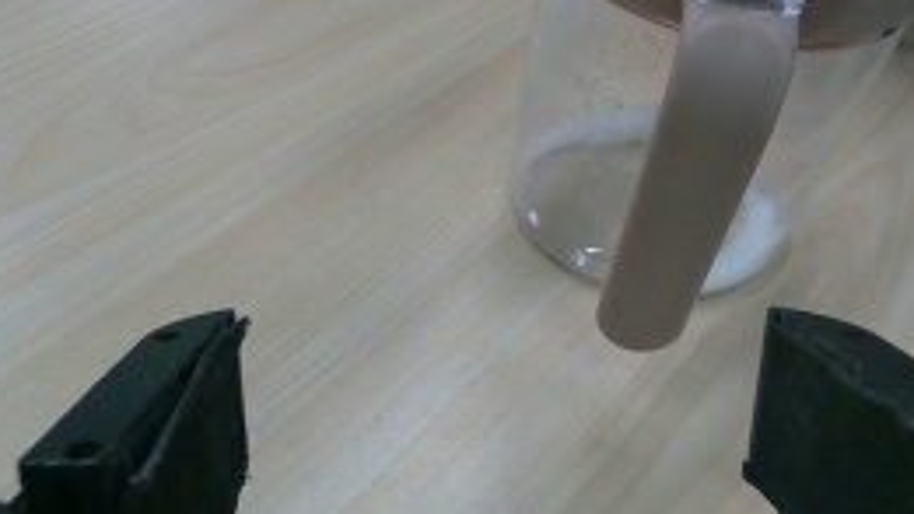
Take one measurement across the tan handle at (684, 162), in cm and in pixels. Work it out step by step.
Real size ≈ 1.8 cm
Opposite edges: (648, 154), (751, 178)
Apparent size = √((751 − 648)² + (178 − 154)²) = 106 px
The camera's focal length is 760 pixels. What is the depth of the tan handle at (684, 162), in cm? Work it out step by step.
Depth = focal length × real size ÷ apparent size = 760 × 1.8 ÷ 106 = 12.9 cm
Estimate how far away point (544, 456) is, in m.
0.17
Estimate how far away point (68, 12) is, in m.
0.27
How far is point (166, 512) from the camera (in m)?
0.07
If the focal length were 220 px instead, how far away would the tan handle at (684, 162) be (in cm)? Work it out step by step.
Depth = focal length × real size ÷ apparent size = 220 × 1.8 ÷ 106 = 3.7 cm
